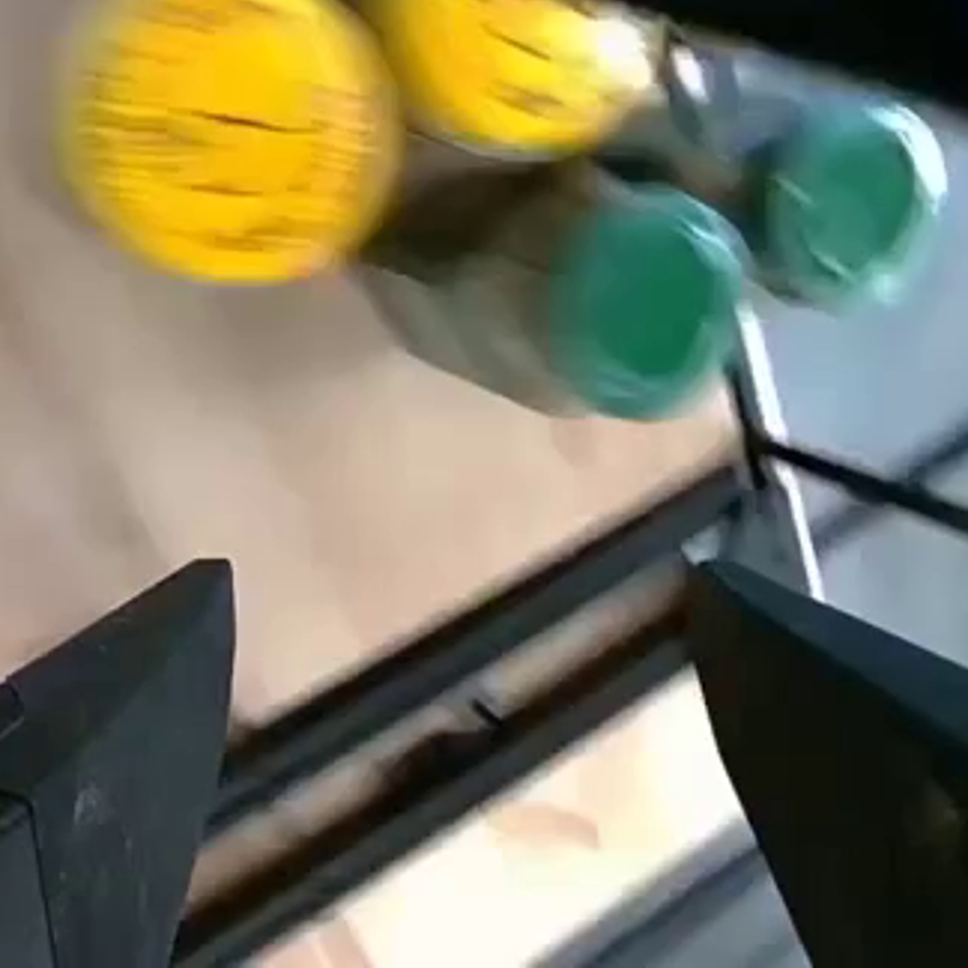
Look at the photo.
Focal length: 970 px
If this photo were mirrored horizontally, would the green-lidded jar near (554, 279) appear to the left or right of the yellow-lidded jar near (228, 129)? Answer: left
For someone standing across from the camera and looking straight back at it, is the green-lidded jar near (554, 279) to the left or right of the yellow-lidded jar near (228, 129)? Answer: left
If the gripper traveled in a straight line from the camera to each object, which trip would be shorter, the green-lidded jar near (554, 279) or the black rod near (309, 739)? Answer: the green-lidded jar
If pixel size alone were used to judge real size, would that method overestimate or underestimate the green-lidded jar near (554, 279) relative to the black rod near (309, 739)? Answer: overestimate
